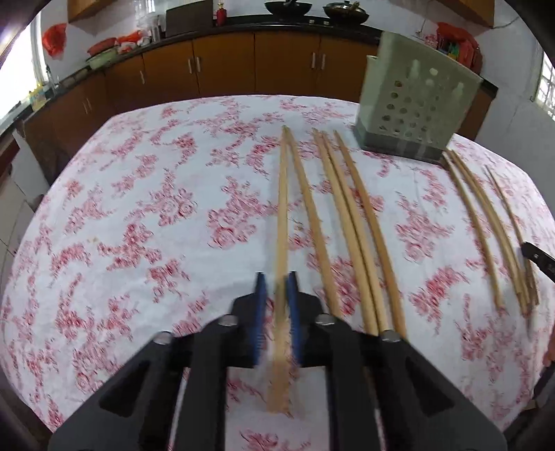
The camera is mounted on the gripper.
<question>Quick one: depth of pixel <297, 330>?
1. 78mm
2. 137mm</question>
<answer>1</answer>
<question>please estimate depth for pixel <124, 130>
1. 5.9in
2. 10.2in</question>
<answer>2</answer>
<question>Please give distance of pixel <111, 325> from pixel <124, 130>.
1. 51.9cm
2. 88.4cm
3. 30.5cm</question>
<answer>3</answer>
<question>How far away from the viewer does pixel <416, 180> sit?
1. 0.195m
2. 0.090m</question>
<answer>1</answer>
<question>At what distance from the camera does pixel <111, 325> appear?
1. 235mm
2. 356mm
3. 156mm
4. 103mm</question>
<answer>4</answer>
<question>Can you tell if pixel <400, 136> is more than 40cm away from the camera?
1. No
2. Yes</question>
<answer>1</answer>
